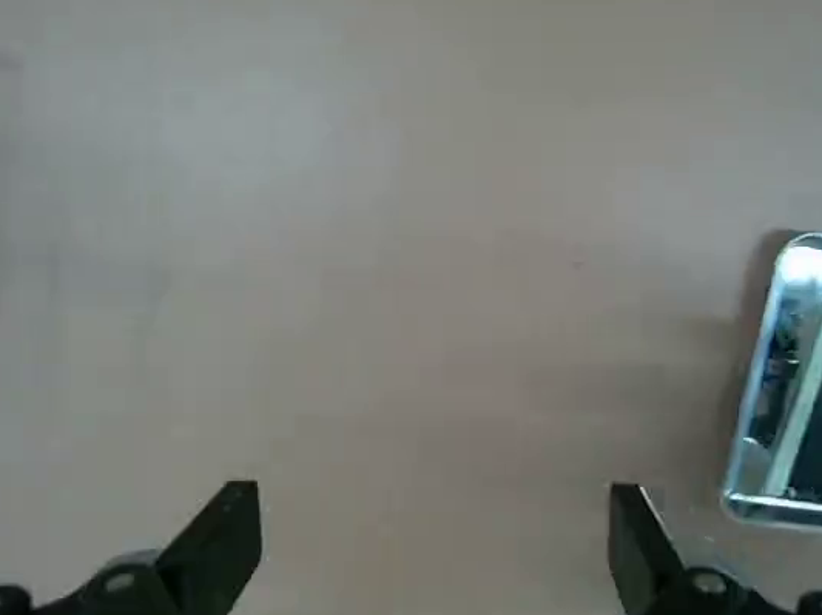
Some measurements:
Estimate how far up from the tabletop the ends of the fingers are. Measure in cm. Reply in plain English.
The tips are 36.3 cm up.
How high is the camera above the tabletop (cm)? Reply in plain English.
The camera is at 50.9 cm.
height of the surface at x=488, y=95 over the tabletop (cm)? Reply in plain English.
It's 0.0 cm up.
